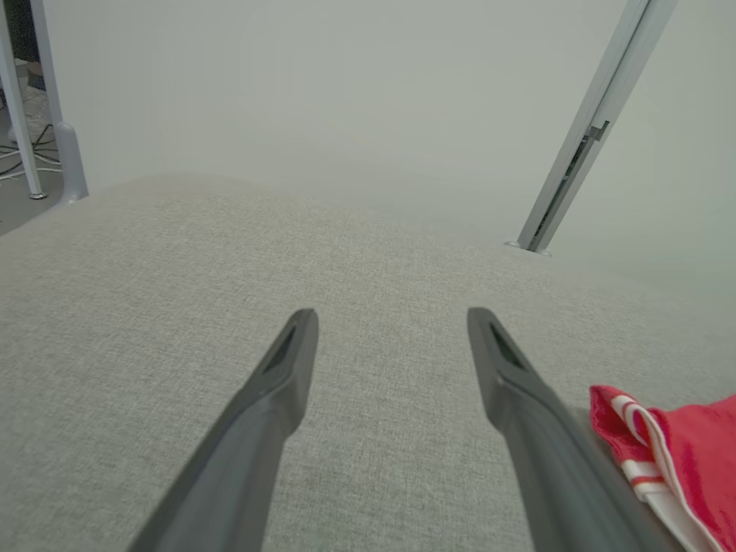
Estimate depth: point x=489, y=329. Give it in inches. Relative to the camera, point x=489, y=329 sits at a depth of 3.6 in.
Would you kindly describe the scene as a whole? Two grey gripper fingers extend over a broad, light grey textured surface, with a piece of red fabric with white trim lying at the right. Pale panels and metal posts stand behind the surface. At the far left, some cables can be seen on the floor beyond.
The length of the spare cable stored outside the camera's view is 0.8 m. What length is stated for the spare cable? 0.8 m
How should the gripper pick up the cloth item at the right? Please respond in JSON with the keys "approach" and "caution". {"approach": "Move to the right, lower the open fingers over a raised fold, and close them gently.", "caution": "Avoid pressing hard into the surface beneath or dragging the fabric."}
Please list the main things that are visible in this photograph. Gripper fingers, grey textured surface, red and white fabric, pale panels, metal posts, cables
